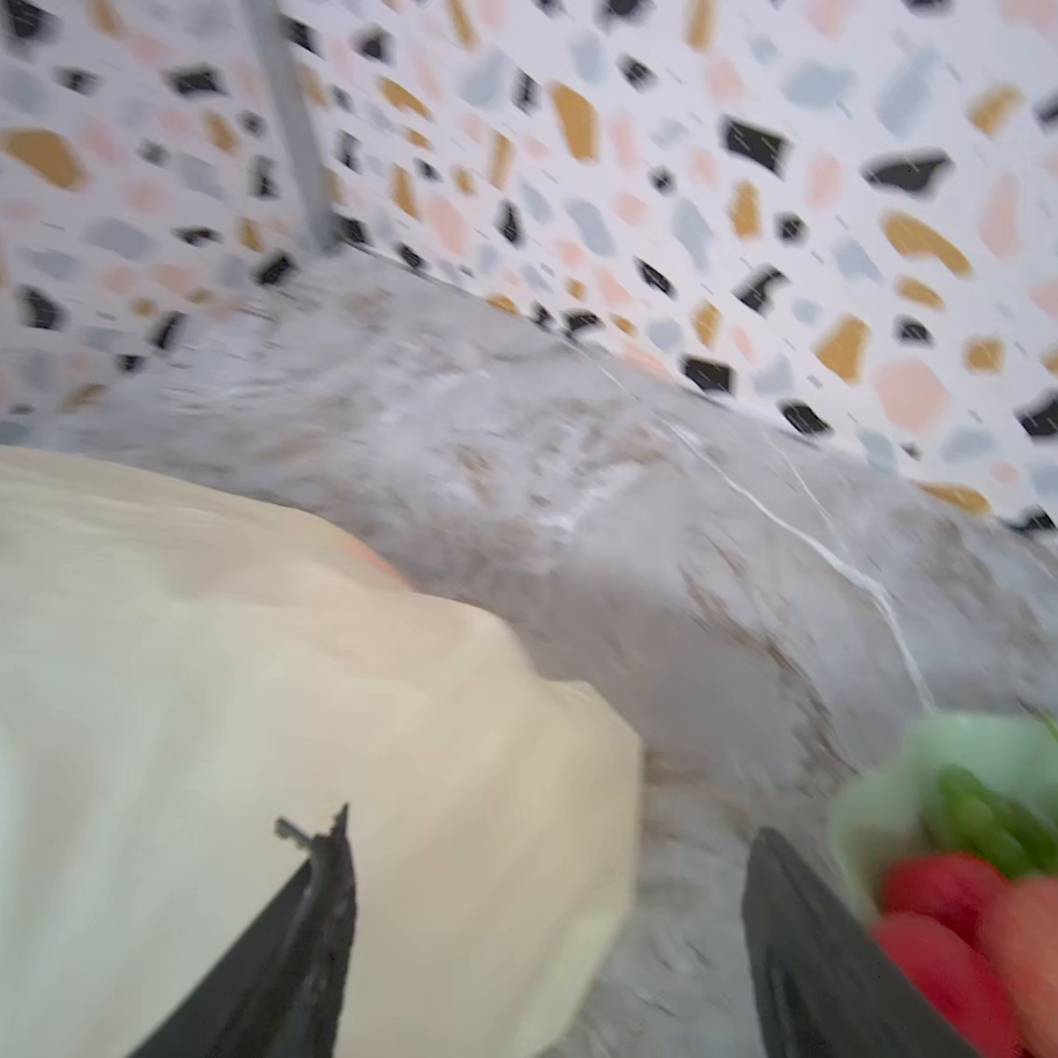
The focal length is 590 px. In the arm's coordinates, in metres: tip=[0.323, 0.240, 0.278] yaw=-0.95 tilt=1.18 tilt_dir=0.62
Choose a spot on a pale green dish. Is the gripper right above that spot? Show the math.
Pale green dish: pixel (900, 786)
Spot straight below the gripper: (557, 1009)
Offset right in the image: about 0.178 m
Offset up in the image: about 0.084 m
Image right, in the arm's axes = (cos(yaw), sin(yaw)) = (cos(-0.95), sin(-0.95)) = (0.582, -0.813)
Image up, in the arm's axes = (-sin(yaw), cos(yaw)) = (0.813, 0.582)
Move = offset right * image right + offset up * image up = 0.178 * (0.582, -0.813) + 0.084 * (0.813, 0.582) = (0.172, -0.096) m
Target = tip + move = (0.323, 0.240) + (0.172, -0.096) = (0.495, 0.144) m
Distance to move = sqrt(0.172^2 + (-0.096)^2) = 0.197 m
Lined up (within 0.02 m)? 0.197 >= 0.02, so no
